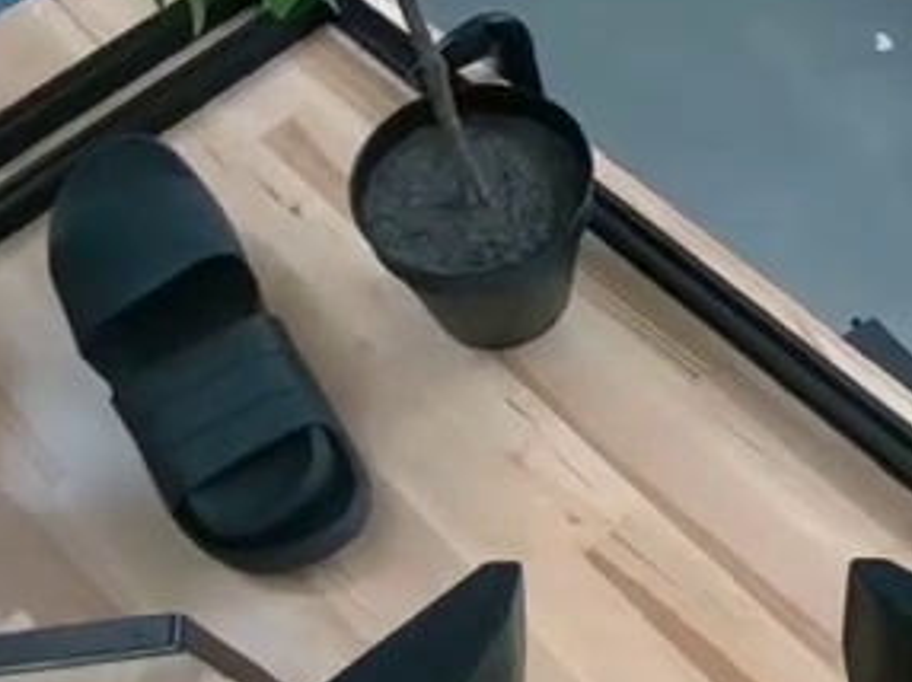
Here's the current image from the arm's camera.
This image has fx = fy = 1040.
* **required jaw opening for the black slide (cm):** 9.0
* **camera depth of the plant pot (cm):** 49.6
